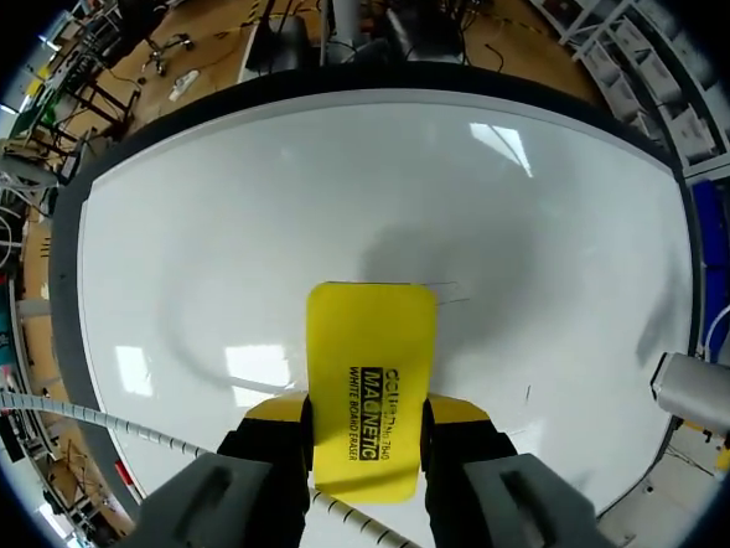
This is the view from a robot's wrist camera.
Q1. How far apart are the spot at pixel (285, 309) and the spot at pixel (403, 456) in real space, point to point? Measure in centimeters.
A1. 11.3

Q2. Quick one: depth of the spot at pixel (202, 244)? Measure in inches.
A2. 6.4

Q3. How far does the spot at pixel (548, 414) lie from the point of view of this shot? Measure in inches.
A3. 6.2

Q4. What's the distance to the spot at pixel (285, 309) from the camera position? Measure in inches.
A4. 6.3

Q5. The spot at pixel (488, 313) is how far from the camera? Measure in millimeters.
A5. 161

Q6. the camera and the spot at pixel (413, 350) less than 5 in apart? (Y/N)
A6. Y

